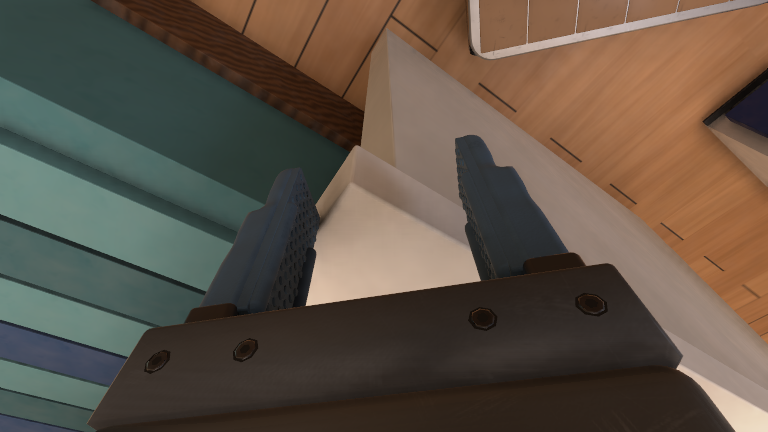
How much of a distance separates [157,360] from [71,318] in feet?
2.13

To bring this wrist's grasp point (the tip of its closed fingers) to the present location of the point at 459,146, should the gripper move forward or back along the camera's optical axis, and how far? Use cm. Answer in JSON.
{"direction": "back", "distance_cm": 1.9}

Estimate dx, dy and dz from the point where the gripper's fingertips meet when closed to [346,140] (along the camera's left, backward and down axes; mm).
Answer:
(72, -528, -131)

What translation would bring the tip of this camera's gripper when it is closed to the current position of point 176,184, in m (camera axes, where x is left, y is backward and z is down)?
(0.251, -0.272, -0.023)

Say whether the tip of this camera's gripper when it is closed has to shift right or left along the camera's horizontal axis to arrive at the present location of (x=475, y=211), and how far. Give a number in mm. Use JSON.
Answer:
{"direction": "right", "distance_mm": 27}

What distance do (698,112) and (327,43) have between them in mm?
957

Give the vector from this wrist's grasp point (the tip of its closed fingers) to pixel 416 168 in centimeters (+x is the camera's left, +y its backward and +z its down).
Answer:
(-2.5, -10.9, -2.0)

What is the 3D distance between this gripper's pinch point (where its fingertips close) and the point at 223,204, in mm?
353

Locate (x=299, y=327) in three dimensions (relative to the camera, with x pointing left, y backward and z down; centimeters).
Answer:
(1.6, -6.6, 2.1)

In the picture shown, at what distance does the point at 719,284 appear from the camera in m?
1.28

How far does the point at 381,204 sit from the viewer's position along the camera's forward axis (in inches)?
6.05

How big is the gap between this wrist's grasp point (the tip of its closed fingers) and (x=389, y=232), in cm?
2.5

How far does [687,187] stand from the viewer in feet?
3.41

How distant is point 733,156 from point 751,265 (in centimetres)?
52.3

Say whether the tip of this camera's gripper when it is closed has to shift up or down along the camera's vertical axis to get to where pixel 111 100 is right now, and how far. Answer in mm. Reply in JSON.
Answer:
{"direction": "up", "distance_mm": 122}

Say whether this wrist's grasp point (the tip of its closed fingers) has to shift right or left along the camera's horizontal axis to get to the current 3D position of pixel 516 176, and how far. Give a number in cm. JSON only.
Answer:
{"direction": "right", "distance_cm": 4.2}

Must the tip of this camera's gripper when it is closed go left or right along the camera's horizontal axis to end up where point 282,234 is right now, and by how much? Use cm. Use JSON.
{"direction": "left", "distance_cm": 3.2}

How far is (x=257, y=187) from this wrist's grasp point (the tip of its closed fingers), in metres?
0.35

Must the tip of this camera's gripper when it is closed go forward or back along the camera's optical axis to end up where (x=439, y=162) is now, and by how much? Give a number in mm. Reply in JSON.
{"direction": "forward", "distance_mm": 151}

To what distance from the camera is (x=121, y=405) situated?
6.0 cm
